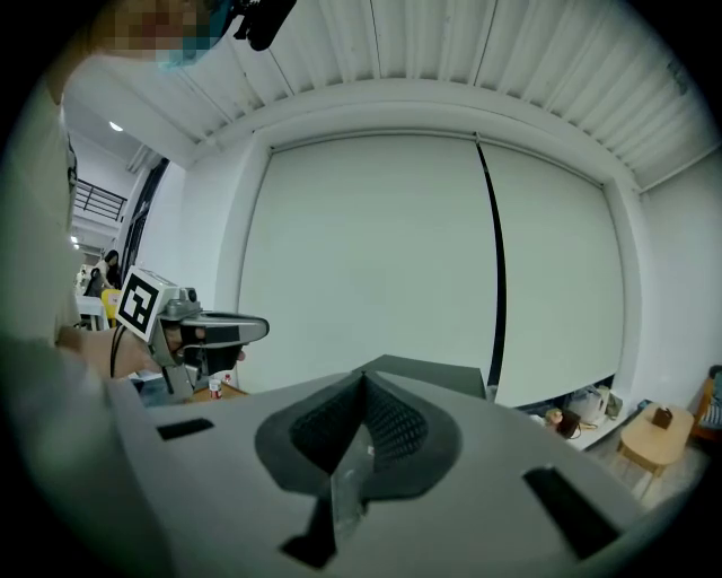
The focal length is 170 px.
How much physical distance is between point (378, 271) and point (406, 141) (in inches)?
41.72

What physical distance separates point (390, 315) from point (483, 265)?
64.5cm

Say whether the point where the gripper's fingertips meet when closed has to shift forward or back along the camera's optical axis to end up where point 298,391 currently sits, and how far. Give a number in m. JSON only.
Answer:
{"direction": "back", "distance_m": 0.031}

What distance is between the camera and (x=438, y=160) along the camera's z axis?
100.5cm

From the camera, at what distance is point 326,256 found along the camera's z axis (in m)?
1.041

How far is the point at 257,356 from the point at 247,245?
0.828m

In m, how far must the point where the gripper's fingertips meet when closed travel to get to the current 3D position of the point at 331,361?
0.974

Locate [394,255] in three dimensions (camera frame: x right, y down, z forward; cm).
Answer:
(17.8, -18.9, 98.6)

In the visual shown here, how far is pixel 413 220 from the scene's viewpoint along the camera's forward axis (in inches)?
38.97

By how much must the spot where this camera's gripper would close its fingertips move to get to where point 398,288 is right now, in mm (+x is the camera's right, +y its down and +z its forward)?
(206, -49, 859)

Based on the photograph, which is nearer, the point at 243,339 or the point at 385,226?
the point at 243,339

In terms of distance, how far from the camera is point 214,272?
0.923 metres

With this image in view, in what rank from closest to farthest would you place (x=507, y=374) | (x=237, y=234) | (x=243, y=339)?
1. (x=243, y=339)
2. (x=507, y=374)
3. (x=237, y=234)

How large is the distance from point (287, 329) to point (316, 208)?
2.739 feet

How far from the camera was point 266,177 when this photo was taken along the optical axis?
1.197 meters

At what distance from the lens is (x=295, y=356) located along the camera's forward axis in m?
1.008

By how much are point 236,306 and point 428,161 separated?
5.756ft

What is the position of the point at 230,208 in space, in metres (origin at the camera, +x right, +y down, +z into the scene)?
(-0.953, -0.569, 0.969)

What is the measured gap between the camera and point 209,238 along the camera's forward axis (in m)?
0.958

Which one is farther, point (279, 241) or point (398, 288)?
point (279, 241)

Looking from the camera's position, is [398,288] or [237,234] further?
[237,234]

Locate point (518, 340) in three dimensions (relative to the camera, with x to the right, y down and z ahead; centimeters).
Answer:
(95.0, 32.4, 81.2)

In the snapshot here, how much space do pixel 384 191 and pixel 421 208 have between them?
26.9 centimetres

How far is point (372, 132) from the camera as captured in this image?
1070 millimetres

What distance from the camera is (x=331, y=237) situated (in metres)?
1.050

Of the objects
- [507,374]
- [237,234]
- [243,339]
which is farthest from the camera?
[237,234]

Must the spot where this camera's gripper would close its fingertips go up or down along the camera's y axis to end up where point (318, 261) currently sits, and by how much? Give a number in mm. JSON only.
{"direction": "up", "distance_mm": 220}
